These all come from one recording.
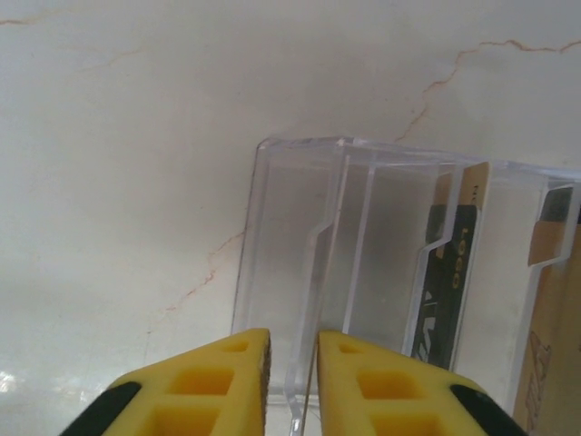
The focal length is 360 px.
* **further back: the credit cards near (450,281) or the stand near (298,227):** The stand.
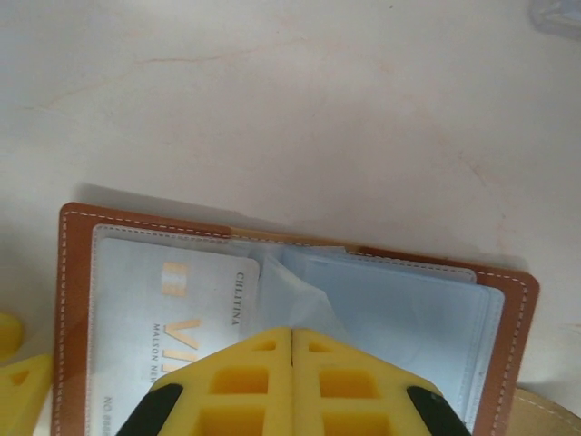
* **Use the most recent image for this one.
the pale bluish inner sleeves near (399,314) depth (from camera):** 11.6 cm.
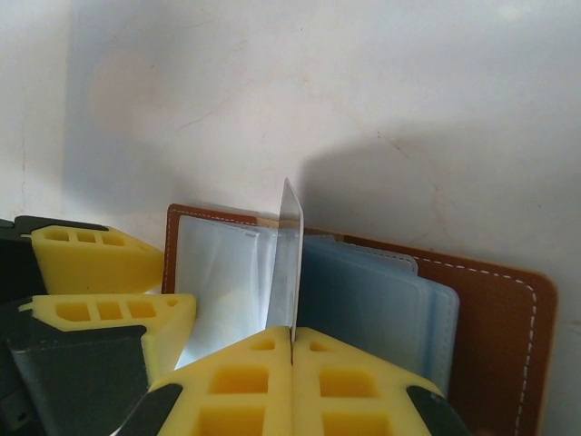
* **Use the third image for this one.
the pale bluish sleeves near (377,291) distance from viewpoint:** 9.7 cm.
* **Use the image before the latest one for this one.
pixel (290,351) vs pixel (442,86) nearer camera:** Pixel (290,351).
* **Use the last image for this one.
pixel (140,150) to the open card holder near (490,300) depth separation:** 11.2 cm.
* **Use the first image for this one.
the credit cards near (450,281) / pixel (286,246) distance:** 6.4 cm.
